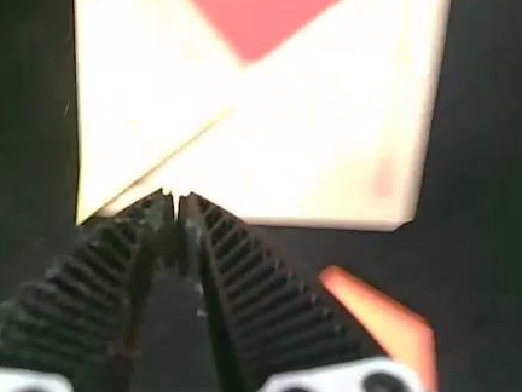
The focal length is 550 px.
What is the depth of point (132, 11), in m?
0.186
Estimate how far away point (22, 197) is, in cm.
20.9
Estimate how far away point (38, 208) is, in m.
0.211
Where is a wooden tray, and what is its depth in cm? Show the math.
Pixel: (425, 30)
Edge pixels: (76, 40), (441, 52)
Size in pixels = sqrt((441 - 76)^2 + (52 - 40)^2) = 365 px
Physical size: about 12.8 cm
Distance from the camera = focal length * physical size / size in pixels = 550 * 12.8 / 365 = 19.3 cm
